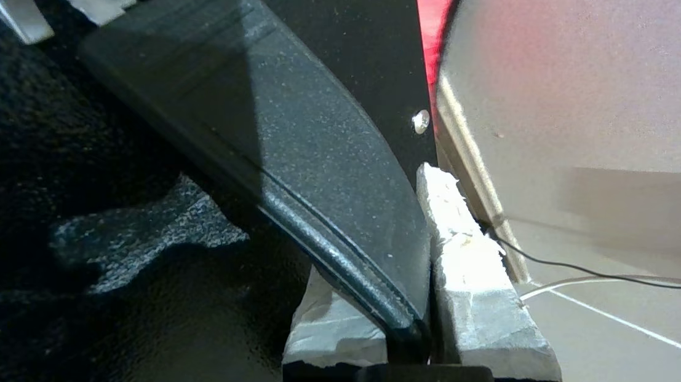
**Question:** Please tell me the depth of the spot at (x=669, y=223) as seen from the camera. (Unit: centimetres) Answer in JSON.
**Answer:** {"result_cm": 36}

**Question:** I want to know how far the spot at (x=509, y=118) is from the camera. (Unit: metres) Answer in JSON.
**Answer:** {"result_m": 0.40}

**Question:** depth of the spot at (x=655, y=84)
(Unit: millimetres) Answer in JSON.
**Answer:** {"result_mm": 270}

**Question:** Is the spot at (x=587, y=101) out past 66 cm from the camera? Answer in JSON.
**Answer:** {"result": false}

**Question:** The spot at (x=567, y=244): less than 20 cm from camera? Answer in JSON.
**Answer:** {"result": false}

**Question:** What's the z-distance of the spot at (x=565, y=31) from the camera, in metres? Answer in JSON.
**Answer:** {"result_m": 0.29}

